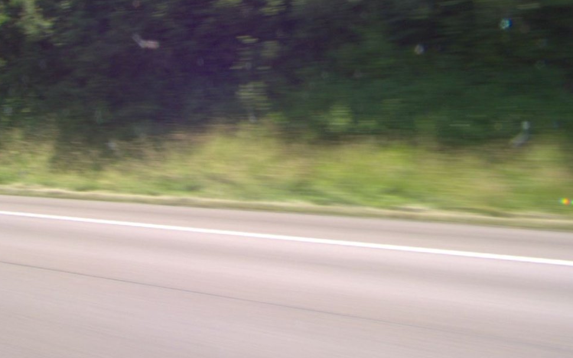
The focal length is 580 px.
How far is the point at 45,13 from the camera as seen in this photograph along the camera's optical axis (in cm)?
2811

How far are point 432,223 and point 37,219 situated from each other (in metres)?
7.85

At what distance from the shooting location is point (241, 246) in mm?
8680

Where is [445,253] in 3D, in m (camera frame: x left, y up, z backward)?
(-2.19, -0.99, -8.71)

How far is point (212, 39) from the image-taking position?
889 inches

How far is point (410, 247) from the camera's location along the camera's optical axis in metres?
9.00

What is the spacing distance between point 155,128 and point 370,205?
9.93 m

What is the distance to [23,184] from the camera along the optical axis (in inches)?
754

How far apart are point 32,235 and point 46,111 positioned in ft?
58.8

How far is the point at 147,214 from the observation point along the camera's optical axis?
12.5 meters

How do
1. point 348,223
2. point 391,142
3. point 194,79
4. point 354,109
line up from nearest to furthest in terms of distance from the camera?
point 348,223 < point 391,142 < point 354,109 < point 194,79

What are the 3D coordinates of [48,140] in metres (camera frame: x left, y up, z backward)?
(9.83, 1.48, -22.85)

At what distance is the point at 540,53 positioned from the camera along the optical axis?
18.6 metres

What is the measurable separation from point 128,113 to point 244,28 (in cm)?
578

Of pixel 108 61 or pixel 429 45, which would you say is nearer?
pixel 429 45

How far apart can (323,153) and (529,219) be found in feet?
20.4

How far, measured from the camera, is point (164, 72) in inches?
955

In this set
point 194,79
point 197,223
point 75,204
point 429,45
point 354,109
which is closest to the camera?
point 197,223

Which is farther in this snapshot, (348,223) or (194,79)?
(194,79)

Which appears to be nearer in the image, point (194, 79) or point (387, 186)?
point (387, 186)

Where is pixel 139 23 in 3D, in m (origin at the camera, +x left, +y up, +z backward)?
(6.03, 6.13, -22.93)

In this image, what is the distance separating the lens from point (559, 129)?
16.2m

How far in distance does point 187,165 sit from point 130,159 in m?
2.83
